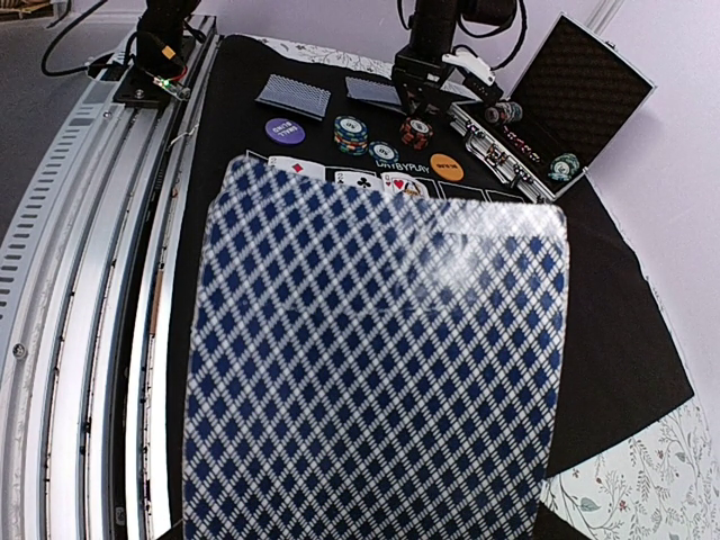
Of the point at (613, 415) and the point at (660, 254), the one in front from the camera's view is the point at (613, 415).
From the viewpoint of this photo, the point at (485, 189) is 19 in away.
The depth of the point at (637, 200) exceeds that of the point at (154, 185) by 10 in.
